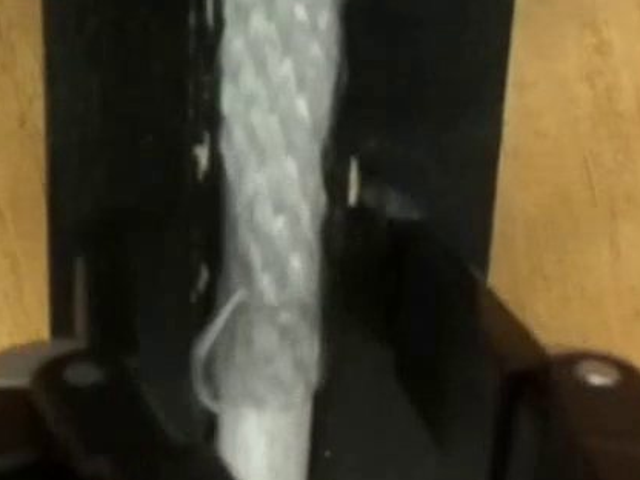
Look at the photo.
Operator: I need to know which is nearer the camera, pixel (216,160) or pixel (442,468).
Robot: pixel (216,160)
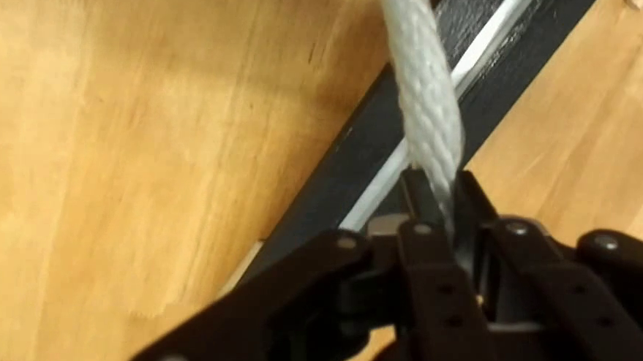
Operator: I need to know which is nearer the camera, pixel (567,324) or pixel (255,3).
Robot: pixel (567,324)
